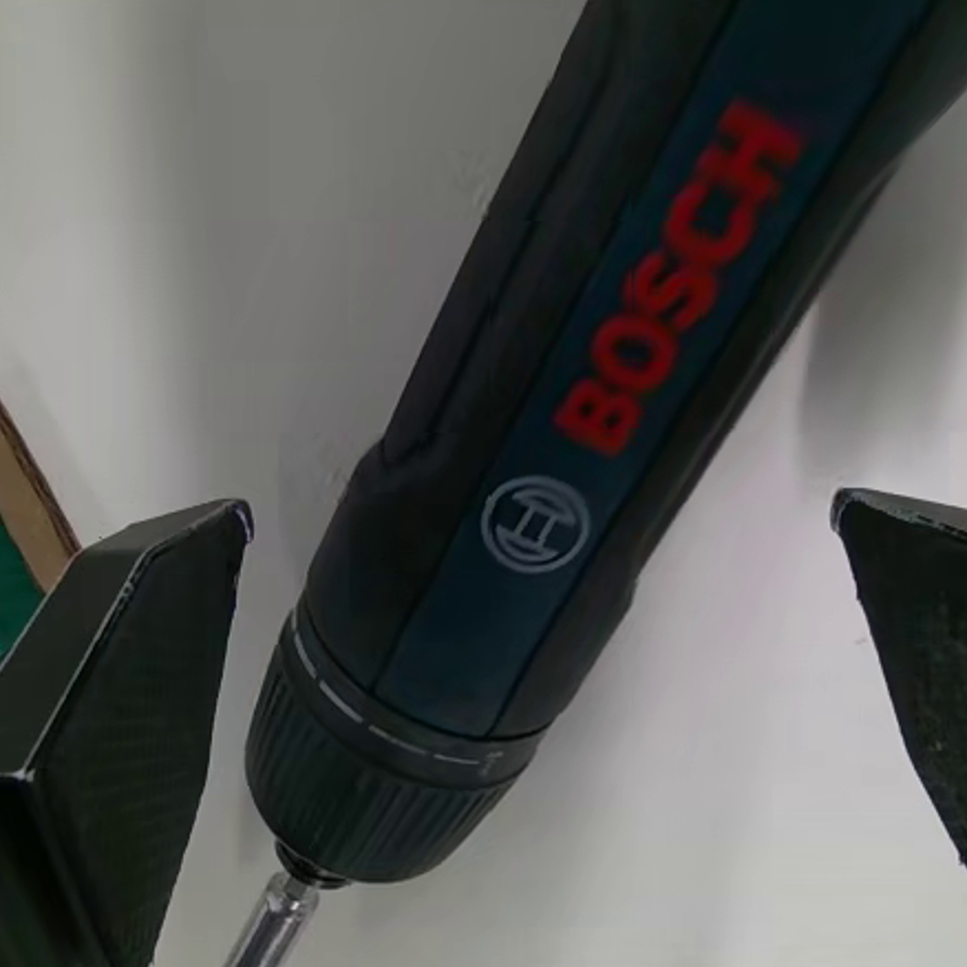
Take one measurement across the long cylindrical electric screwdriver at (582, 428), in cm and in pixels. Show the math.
Real size ≈ 3.1 cm
Edge pixels: (432, 331), (686, 495)
Size in the image = √((686 − 432)² + (495 − 331)²) = 302 px
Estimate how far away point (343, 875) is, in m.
0.11
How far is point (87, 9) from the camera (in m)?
0.12
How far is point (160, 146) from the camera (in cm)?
12.4
